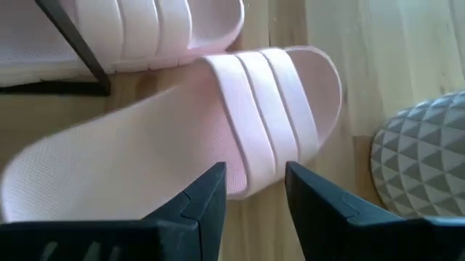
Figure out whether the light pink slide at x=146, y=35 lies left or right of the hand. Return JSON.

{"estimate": "left"}

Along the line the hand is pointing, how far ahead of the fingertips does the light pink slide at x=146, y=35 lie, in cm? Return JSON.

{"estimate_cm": 6.9}

